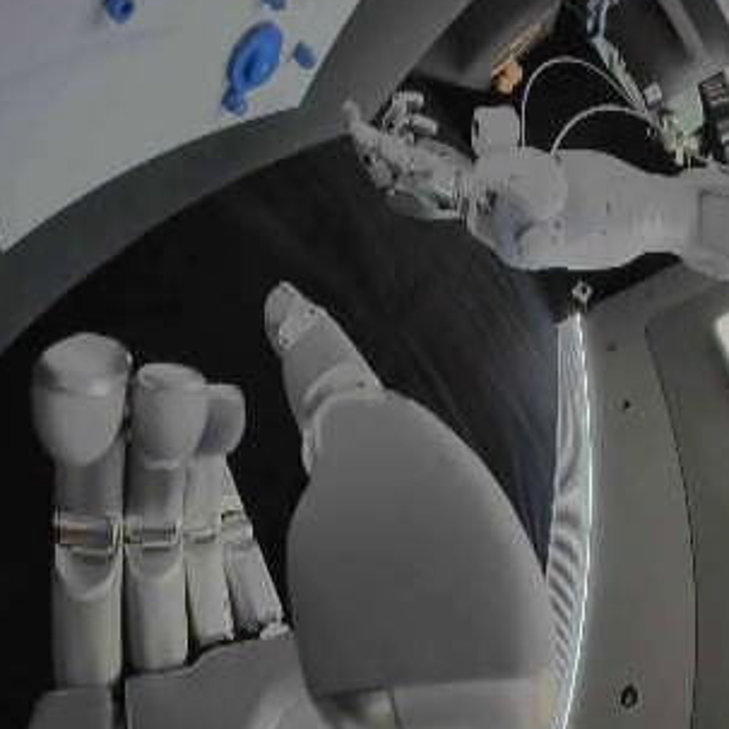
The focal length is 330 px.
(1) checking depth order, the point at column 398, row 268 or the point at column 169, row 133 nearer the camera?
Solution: The point at column 169, row 133
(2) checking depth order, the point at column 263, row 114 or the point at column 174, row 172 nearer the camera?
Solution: The point at column 174, row 172
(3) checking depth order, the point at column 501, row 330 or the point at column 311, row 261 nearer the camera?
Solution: The point at column 311, row 261
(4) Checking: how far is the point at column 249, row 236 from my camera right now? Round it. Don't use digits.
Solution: Seventy-three centimetres
